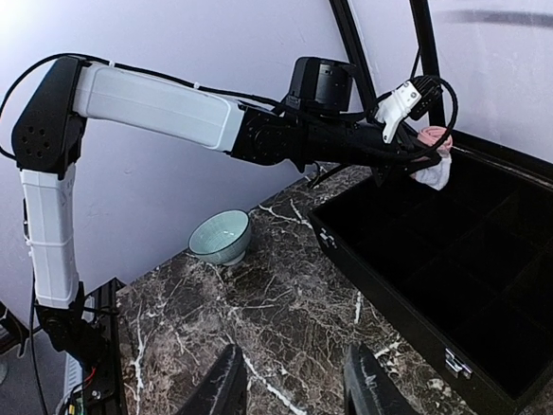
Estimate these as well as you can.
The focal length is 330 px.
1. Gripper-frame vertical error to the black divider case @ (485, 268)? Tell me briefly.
The gripper should go 10.9 cm down.
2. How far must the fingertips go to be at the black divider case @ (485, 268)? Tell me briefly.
The fingertips are 28.2 cm from the black divider case @ (485, 268).
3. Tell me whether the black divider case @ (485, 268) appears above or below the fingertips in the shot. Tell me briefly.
The black divider case @ (485, 268) appears above the fingertips in the shot.
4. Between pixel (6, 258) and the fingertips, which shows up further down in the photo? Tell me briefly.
In the photo, the fingertips appear further down.
